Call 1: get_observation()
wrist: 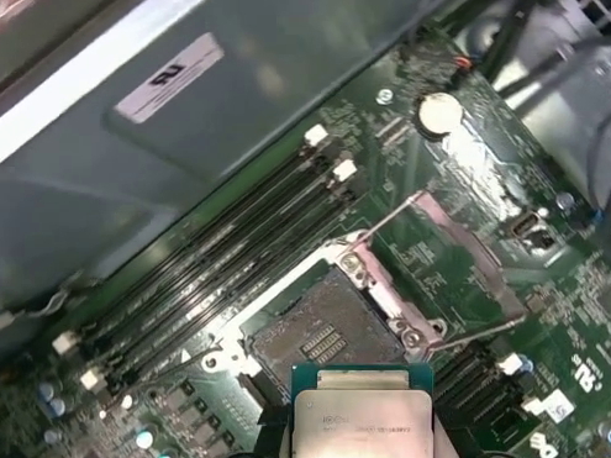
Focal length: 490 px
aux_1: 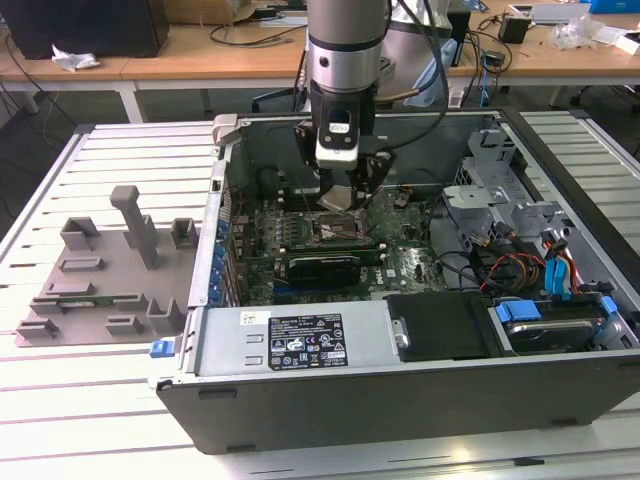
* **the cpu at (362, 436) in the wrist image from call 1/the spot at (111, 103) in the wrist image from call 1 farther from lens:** the cpu at (362, 436) in the wrist image from call 1
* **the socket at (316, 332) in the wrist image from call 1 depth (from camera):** 23 cm
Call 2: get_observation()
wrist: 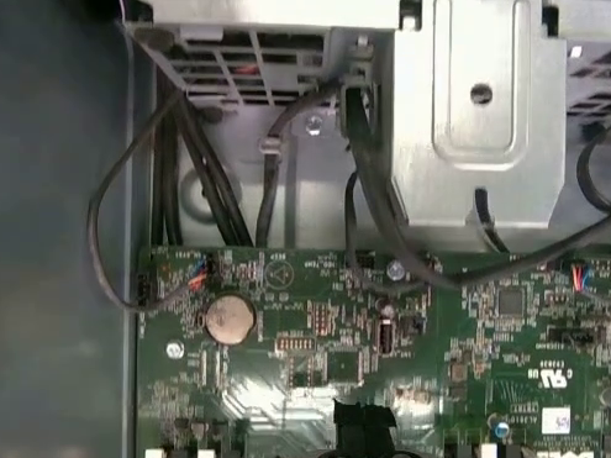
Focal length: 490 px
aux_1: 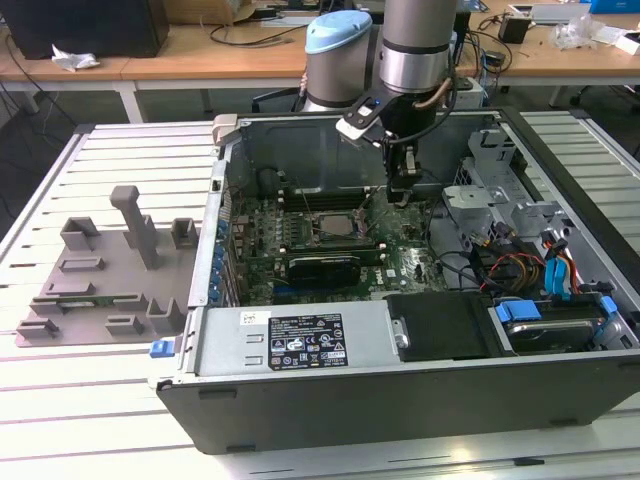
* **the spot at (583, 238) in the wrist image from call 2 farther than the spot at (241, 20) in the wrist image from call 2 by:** 7 cm
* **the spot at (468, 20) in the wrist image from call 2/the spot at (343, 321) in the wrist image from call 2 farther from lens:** the spot at (343, 321) in the wrist image from call 2
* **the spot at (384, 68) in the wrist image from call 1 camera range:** 24 cm
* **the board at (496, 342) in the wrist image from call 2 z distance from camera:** 21 cm
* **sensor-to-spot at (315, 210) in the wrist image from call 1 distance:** 24 cm
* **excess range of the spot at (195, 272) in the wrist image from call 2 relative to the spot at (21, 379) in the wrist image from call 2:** 6 cm
